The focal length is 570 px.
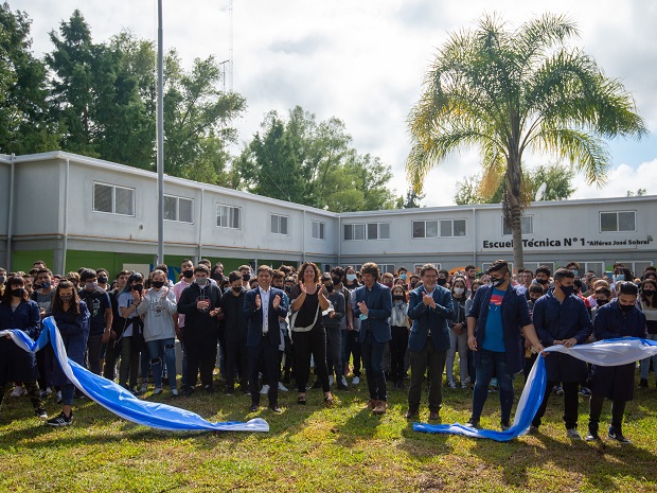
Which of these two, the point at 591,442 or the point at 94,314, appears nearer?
the point at 591,442

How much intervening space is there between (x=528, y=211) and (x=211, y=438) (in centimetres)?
2611

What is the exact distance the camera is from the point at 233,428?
6768mm

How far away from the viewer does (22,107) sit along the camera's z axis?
1248 inches

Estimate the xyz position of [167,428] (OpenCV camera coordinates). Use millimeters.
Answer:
(-1899, 2157, 6773)

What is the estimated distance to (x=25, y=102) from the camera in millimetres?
31861

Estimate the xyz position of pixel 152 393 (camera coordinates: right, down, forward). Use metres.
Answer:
(-2.72, 2.27, 8.83)

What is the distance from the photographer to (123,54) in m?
37.6

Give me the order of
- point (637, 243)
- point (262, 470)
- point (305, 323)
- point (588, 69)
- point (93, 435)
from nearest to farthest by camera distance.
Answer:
point (262, 470) < point (93, 435) < point (305, 323) < point (588, 69) < point (637, 243)

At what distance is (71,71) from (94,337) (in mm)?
30076

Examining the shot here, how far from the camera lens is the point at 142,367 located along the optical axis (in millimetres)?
9287

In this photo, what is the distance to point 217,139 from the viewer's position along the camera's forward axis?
41641mm

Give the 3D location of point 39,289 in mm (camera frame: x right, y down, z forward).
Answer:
(-4534, 683, 8993)

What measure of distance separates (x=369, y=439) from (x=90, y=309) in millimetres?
4621

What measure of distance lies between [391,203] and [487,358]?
57500 mm

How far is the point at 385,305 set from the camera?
26.1 feet

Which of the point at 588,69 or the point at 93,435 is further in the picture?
the point at 588,69

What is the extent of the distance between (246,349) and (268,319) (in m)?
1.46

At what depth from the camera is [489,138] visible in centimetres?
1676

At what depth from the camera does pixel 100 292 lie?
8506 mm

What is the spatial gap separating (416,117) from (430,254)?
15708 mm

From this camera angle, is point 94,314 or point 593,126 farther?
point 593,126

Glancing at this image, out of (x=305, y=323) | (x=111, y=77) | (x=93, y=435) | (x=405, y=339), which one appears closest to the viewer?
(x=93, y=435)
